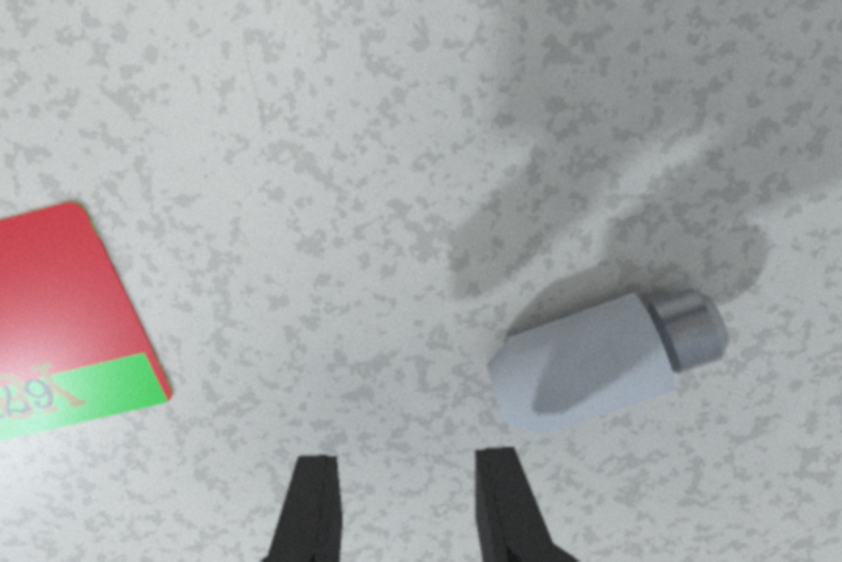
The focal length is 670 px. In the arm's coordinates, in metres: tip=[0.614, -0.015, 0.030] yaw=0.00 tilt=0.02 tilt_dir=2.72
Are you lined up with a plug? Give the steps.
Plug: at (604, 359)
Where the gripper would land: (404, 374)
Gap right in the picture ≈ 0.041 m
Gap up in the picture ≈ 0.015 m
Picture right, in the arm's axes = (cos(yaw), sin(yaw)) = (cos(0.00), sin(0.00)) = (1.000, 0.000)
Picture up, in the arm's axes = (-sin(yaw), cos(yaw)) = (0.000, 1.000)
Move = gap right × picture right + gap up × picture up = 0.041 × (1.000, 0.000) + 0.015 × (0.000, 1.000) = (0.041, 0.015) m
Goal = tip + move = (0.614, -0.015) + (0.041, 0.015) = (0.655, 0.000) m
Distance to move = √(0.041² + 0.015²) = 0.044 m
Lined up (within 0.02 m)? 0.044 ≥ 0.02, so no
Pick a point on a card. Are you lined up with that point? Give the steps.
Card: at (16, 334)
Where the gripper would land: (404, 374)
Gap right in the picture ≈ -0.092 m
Gap up in the picture ≈ 0.015 m
Picture right, in the arm's axes = (cos(yaw), sin(yaw)) = (cos(0.00), sin(0.00)) = (1.000, 0.000)
Picture up, in the arm's axes = (-sin(yaw), cos(yaw)) = (0.000, 1.000)
Move = gap right × picture right + gap up × picture up = -0.092 × (1.000, 0.000) + 0.015 × (0.000, 1.000) = (-0.092, 0.015) m
Goal = tip + move = (0.614, -0.015) + (-0.092, 0.015) = (0.522, 0.000) m
Distance to move = √((-0.092)² + 0.015²) = 0.093 m
Lined up (within 0.02 m)? 0.093 ≥ 0.02, so no
